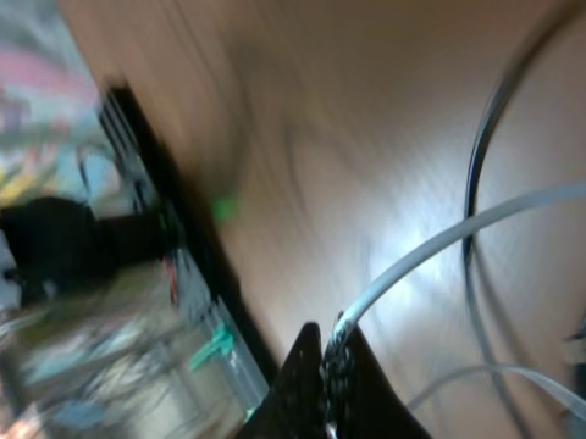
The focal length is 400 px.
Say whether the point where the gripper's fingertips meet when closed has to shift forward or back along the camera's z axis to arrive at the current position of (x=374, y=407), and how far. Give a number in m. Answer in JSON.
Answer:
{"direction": "back", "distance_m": 0.037}

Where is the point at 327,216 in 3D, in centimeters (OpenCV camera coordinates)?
(2.8, -0.2, 31.1)

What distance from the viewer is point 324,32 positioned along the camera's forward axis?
0.923 ft

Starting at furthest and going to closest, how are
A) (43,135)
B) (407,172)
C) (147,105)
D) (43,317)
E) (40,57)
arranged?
(43,135)
(40,57)
(147,105)
(43,317)
(407,172)

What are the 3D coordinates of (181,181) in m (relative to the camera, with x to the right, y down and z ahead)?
(-0.124, -0.043, 0.453)

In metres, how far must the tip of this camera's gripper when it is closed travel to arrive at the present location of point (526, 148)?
0.177

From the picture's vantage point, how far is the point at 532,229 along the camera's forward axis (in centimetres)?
20.8

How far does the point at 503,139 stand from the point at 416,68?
0.069 meters

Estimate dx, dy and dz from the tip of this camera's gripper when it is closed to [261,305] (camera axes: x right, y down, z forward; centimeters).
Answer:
(-3.6, 5.0, 29.6)

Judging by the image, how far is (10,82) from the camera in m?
0.864

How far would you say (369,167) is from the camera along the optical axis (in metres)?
0.276

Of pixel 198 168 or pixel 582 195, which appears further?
pixel 198 168

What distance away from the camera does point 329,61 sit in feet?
0.929

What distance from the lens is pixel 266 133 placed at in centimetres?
34.2

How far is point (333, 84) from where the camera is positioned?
284 millimetres

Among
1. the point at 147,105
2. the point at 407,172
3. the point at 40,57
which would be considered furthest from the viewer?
the point at 40,57

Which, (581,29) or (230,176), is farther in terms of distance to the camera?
(230,176)

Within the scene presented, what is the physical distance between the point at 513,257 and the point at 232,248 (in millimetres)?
267

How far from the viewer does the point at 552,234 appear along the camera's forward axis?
0.201 m

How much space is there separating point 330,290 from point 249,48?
0.215 metres

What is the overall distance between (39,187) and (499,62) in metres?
1.280

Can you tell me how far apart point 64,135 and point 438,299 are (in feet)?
3.579

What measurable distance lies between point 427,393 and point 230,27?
1.107ft

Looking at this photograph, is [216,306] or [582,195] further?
[216,306]

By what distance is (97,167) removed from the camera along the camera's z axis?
1.551 ft

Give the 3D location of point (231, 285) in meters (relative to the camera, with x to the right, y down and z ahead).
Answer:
(-0.063, 0.069, 0.418)

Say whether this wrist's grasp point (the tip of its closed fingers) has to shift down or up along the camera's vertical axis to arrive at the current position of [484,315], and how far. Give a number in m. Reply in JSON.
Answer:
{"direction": "down", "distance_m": 0.025}
